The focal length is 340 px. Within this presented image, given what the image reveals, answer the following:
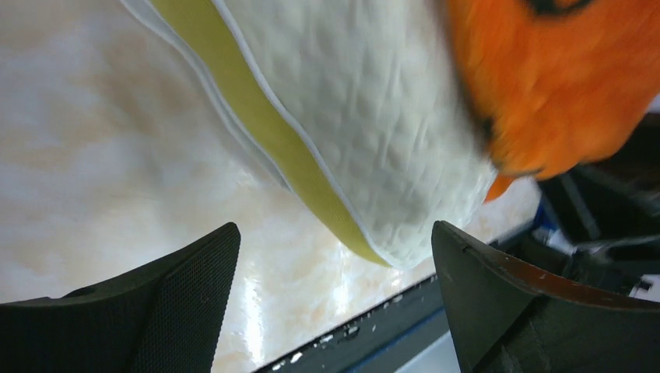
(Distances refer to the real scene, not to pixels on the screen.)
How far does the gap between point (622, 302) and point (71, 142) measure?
18.5 cm

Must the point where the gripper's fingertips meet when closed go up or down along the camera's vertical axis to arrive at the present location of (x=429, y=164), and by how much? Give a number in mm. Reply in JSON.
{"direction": "up", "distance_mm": 29}

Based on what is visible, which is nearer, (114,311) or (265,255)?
(114,311)

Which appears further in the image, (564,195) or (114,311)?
(564,195)

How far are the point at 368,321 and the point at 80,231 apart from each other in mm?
260

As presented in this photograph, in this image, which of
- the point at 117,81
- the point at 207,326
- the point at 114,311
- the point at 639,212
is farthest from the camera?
the point at 639,212

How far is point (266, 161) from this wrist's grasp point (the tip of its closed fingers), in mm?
73

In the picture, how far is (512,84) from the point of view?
137 millimetres

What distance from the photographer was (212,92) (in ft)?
0.542

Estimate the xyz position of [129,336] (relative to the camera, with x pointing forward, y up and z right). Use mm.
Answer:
(70, -32, -43)

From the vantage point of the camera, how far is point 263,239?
0.723 ft

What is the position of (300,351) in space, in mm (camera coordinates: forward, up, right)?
(285, -141, -30)

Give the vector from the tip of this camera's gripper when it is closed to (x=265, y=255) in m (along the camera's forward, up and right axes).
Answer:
(0.077, -0.027, -0.047)

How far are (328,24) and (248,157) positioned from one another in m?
0.101

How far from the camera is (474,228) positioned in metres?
0.410

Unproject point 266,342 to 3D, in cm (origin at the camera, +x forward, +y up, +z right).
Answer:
(25.6, -12.0, -5.3)

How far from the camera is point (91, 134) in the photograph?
0.468ft

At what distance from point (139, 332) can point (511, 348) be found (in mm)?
87

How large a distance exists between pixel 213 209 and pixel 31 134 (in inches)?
3.35

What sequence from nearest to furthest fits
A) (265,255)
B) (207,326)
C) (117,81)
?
(207,326)
(117,81)
(265,255)

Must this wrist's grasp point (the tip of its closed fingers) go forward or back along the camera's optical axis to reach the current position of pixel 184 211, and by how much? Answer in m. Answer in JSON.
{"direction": "forward", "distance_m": 0.031}

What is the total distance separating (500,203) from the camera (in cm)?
43.5

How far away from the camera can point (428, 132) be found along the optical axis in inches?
5.46

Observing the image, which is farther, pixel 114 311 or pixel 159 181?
pixel 159 181

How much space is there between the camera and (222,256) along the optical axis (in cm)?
12.6

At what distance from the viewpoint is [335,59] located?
118 mm

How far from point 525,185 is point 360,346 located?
12.60 inches
